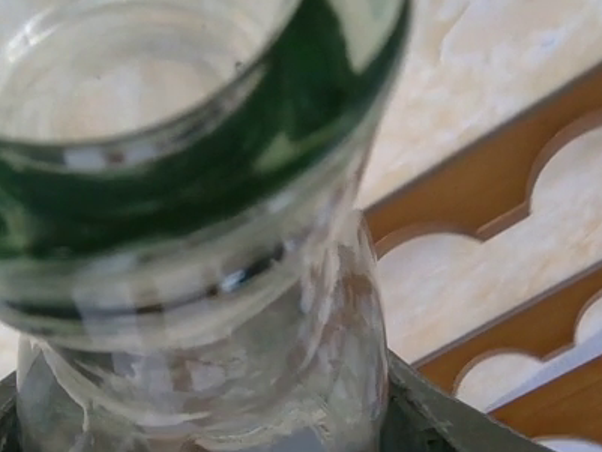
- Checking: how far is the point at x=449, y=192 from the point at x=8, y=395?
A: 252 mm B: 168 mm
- A
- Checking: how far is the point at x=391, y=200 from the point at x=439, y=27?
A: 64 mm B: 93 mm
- B
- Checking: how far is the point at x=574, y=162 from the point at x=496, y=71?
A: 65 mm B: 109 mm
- B
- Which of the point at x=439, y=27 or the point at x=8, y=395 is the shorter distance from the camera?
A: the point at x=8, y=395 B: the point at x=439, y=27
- A
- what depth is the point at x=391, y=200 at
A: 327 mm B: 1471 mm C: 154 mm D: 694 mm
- A
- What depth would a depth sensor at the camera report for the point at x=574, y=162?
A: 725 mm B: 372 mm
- B
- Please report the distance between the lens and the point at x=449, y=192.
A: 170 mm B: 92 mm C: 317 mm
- C
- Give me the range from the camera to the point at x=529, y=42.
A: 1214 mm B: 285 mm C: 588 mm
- B
